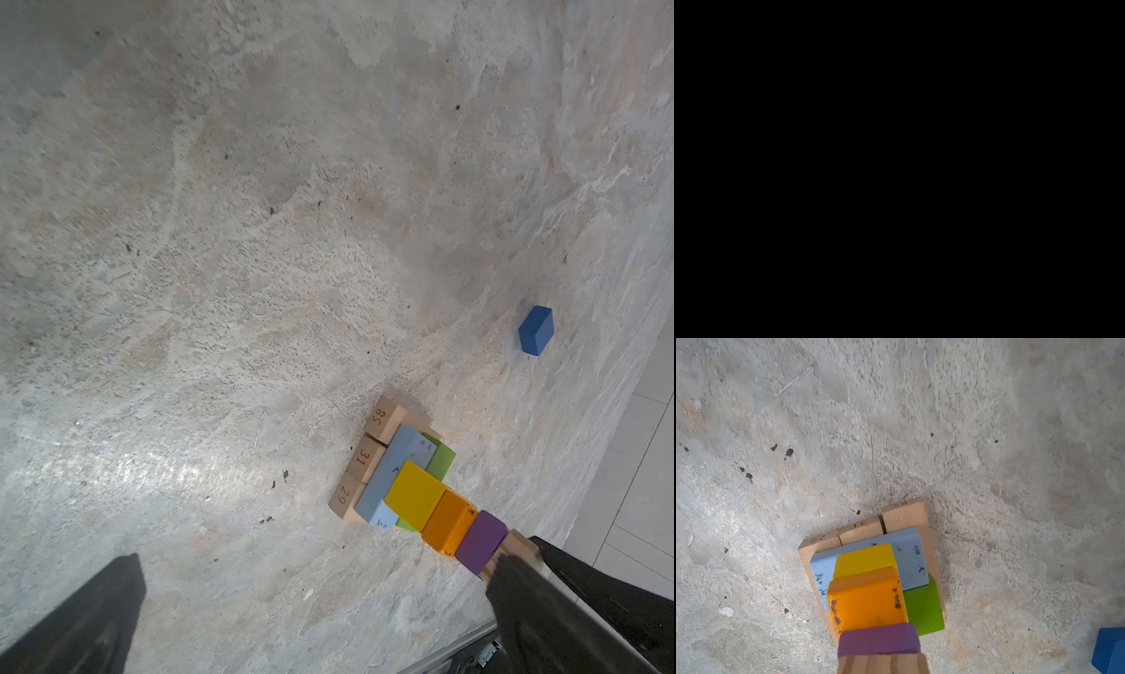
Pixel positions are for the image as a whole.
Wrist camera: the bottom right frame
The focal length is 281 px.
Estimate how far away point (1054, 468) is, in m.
0.18
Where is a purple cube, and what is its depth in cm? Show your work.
Location: (877, 641)
Endpoints: (838, 642), (918, 638)
Size in the image = sqrt((918 - 838)**2 + (642 - 638)**2) = 80 px
Real size ~ 2.9 cm
Distance from the camera = focal length * real size / size in the image = 281 * 2.9 / 80 = 10.2 cm
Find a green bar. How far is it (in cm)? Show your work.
Location: (926, 607)
Endpoints: (919, 587), (930, 633)
Size in the image = sqrt((930 - 919)**2 + (633 - 587)**2) = 47 px
Real size ~ 2.8 cm
Distance from the camera = focal length * real size / size in the image = 281 * 2.8 / 47 = 16.7 cm
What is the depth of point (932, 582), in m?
0.16
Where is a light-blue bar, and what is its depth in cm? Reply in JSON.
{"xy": [911, 556], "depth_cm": 15.2}
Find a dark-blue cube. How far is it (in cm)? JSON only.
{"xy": [1121, 650], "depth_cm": 20.3}
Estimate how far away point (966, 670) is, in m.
0.21
